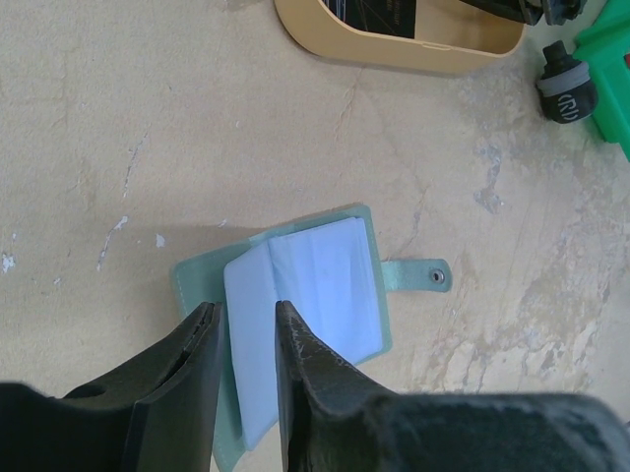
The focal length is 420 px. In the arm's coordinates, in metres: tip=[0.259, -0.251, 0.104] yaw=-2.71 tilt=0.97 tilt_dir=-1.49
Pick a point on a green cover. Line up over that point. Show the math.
Green cover: at (198, 272)
Where the gripper would land: (181, 294)
Offset right in the picture ≈ 0.009 m
Offset up in the picture ≈ 0.011 m
Picture right, in the arm's axes = (cos(yaw), sin(yaw)) = (cos(-2.71), sin(-2.71)) = (-0.908, -0.418)
Picture up, in the arm's axes = (-sin(yaw), cos(yaw)) = (0.418, -0.908)
Move = offset right × picture right + offset up × picture up = 0.009 × (-0.908, -0.418) + 0.011 × (0.418, -0.908) = (-0.004, -0.014) m
Goal = tip + move = (0.259, -0.251) + (-0.004, -0.014) = (0.255, -0.265) m
Length of the move = √((-0.004)² + (-0.014)²) = 0.015 m
Already lined up (within 0.02 m)? 0.015 < 0.02, so yes
